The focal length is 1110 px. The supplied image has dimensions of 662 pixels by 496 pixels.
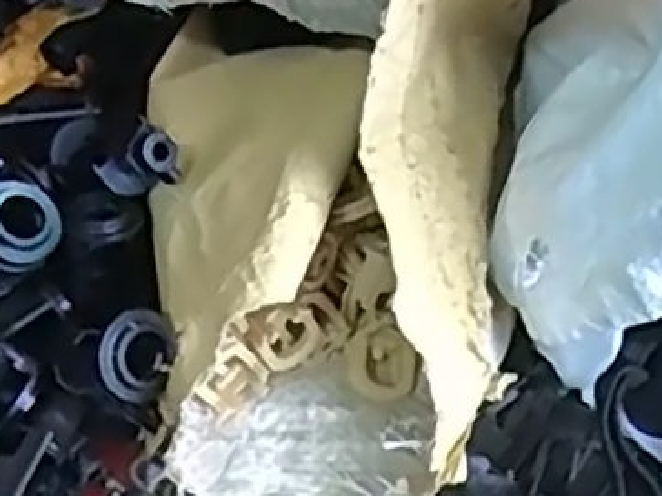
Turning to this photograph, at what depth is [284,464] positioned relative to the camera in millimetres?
351

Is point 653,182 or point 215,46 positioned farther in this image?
point 215,46

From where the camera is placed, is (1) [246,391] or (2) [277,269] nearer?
(2) [277,269]

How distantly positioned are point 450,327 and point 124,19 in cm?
18.1

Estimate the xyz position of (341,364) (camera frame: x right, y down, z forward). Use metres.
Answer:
(0.003, 0.039, 0.370)

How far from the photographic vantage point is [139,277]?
0.37 metres

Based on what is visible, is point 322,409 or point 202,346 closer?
point 202,346

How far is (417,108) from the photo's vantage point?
0.33 metres

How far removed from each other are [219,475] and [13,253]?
0.09 meters

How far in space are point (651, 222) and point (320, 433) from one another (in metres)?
0.13

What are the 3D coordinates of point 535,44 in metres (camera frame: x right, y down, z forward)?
(0.070, -0.070, 0.378)

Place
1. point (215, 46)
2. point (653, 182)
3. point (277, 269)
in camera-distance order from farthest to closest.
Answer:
point (215, 46), point (277, 269), point (653, 182)

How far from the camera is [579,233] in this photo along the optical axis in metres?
0.30

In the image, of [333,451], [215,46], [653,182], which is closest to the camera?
[653,182]

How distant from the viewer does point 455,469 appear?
0.33 m

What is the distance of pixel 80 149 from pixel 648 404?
0.21 m

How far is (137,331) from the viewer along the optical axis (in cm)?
32.5

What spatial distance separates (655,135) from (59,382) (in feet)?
0.63

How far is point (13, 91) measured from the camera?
1.463 feet

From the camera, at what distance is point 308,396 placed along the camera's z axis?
364mm

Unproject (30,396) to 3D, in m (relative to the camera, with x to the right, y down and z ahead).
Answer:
(-0.091, 0.045, 0.339)

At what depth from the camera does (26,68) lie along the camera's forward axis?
44.6 centimetres

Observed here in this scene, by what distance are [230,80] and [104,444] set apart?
0.13m
